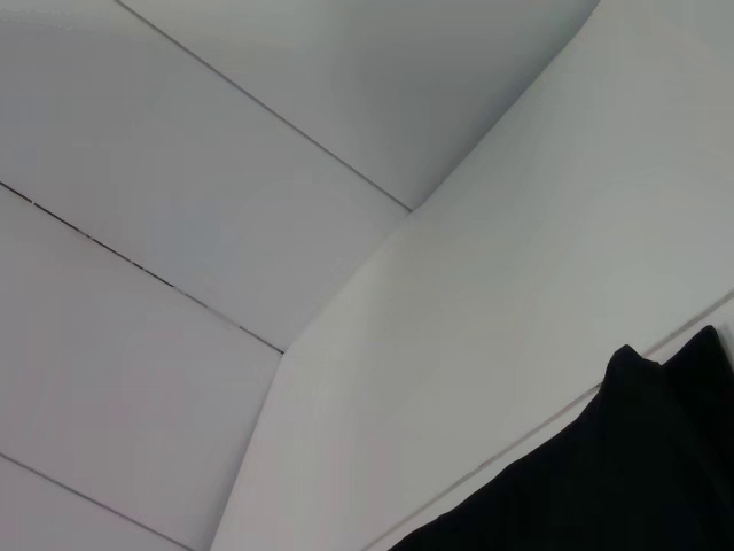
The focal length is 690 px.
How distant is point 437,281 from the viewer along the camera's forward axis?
0.789m

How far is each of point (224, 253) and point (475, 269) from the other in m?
0.525

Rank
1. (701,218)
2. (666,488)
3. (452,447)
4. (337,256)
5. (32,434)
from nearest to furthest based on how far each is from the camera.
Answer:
(666,488)
(701,218)
(452,447)
(32,434)
(337,256)

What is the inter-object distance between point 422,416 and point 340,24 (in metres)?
0.534

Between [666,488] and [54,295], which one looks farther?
[54,295]

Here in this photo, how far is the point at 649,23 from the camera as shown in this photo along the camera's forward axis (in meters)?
0.693

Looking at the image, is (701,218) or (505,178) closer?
(701,218)

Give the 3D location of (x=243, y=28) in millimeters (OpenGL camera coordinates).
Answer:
(-169, 324, -909)

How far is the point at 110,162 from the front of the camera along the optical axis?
3.377 feet

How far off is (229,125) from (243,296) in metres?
0.302

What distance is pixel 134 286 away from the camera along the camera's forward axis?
112.9 centimetres

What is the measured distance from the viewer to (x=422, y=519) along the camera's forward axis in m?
0.522

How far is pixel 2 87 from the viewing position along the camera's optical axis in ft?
3.194

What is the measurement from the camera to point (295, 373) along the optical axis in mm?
1116

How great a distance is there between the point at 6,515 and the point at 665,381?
2.754 feet

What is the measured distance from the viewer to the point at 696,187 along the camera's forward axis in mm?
463

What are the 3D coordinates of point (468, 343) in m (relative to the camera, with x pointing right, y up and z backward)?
(0.085, -0.060, -0.625)

